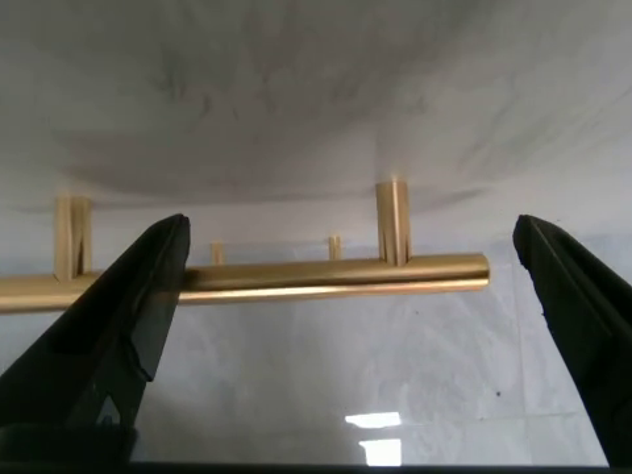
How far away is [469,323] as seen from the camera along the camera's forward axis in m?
0.56

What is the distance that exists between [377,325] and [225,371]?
7.78 inches

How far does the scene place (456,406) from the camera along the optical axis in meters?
0.56

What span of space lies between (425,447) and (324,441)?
134 millimetres

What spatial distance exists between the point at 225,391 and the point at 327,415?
0.13 meters

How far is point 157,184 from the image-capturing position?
17.0cm

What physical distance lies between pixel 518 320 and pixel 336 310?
0.24 meters

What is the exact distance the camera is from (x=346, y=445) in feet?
1.81

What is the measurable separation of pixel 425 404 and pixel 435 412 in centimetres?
1.7

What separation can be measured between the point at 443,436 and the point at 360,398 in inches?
4.81

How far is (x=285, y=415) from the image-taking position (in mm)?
546

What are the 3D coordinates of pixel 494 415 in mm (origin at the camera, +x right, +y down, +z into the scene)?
(236, 235, 564)

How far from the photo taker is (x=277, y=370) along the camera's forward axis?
54.1cm

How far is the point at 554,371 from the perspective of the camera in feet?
1.87

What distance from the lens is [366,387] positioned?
55.6 cm

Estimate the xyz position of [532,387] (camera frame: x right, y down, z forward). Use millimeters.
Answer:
(288, 200, 566)

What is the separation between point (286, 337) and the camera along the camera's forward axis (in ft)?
1.77

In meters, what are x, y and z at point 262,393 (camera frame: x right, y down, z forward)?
(-0.066, 0.196, 0.544)
